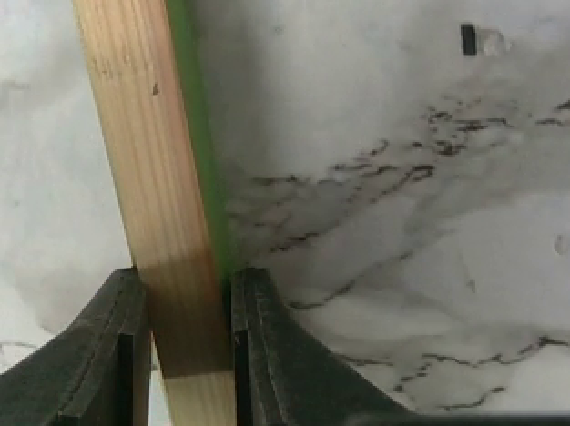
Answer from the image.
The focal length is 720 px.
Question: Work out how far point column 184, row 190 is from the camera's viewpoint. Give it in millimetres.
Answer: 128 millimetres, roughly.

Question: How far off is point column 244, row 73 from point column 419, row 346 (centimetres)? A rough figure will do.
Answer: 7 centimetres

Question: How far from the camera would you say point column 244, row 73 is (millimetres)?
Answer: 139 millimetres, roughly.

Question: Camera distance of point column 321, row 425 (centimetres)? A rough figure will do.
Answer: Depth: 7 centimetres.

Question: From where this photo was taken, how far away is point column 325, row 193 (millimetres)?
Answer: 145 millimetres from the camera.

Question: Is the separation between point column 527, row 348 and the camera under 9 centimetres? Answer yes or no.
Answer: no

